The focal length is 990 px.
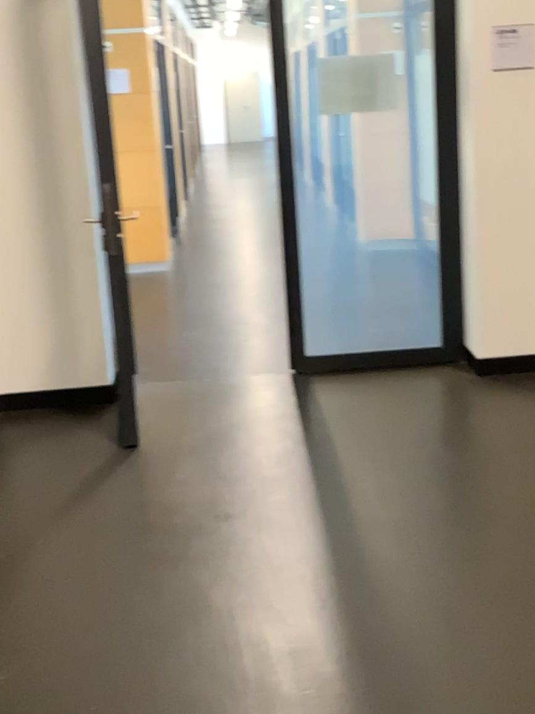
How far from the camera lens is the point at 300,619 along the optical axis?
3061 millimetres

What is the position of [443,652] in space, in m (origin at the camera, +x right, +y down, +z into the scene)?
(0.49, 0.82, 2.85)

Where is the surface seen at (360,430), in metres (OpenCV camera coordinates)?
(0.42, 0.33, 4.57)

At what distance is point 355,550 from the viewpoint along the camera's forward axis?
3.46m

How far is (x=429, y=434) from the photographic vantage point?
4.47 meters

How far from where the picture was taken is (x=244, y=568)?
3383mm

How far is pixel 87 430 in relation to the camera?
480 centimetres

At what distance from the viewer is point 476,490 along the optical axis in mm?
3877

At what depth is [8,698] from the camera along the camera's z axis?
9.14 ft

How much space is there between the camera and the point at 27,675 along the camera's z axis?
2881mm

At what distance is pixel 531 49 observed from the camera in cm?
483

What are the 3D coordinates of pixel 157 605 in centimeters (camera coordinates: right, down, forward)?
(-35, 77, 319)

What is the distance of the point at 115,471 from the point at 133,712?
168 centimetres
